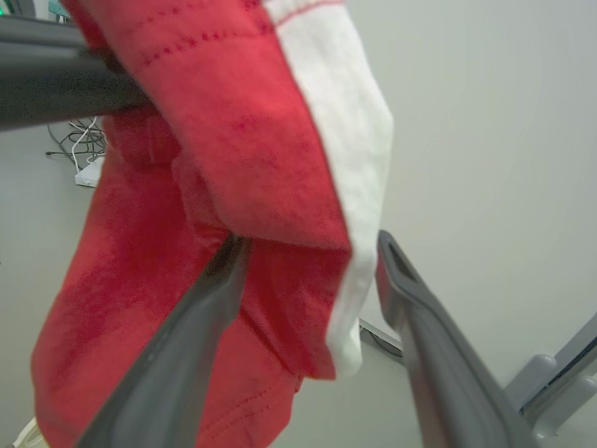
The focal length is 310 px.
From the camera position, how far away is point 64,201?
0.998 m

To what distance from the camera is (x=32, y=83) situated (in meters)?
0.069

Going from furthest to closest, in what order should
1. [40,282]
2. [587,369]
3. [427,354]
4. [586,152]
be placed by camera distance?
[40,282], [587,369], [586,152], [427,354]

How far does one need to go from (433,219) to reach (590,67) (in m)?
0.326

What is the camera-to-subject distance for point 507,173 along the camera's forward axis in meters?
0.494

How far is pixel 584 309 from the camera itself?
1.623ft

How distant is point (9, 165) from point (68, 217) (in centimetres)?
43.5

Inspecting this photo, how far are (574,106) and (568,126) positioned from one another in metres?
0.029

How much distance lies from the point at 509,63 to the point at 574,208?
255mm

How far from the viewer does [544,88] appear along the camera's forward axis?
43.1 cm

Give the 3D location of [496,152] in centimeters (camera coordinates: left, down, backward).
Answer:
(-33.5, -12.1, -49.2)

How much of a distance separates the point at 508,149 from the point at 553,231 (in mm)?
160

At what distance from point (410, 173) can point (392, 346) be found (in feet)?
1.581

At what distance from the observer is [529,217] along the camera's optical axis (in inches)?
19.55

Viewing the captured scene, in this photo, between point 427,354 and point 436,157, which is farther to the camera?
point 436,157

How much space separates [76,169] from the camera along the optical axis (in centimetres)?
115.1

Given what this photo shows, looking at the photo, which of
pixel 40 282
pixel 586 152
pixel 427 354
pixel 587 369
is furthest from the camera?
pixel 40 282

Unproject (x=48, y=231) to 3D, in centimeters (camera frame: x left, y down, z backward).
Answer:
(70.4, 2.2, -86.9)

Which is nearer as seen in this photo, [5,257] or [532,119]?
[532,119]

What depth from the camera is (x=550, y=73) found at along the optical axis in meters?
0.422

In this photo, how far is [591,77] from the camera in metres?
0.398

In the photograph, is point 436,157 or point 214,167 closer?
point 214,167

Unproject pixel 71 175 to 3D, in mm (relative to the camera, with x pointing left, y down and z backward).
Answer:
(828, -176, -1129)
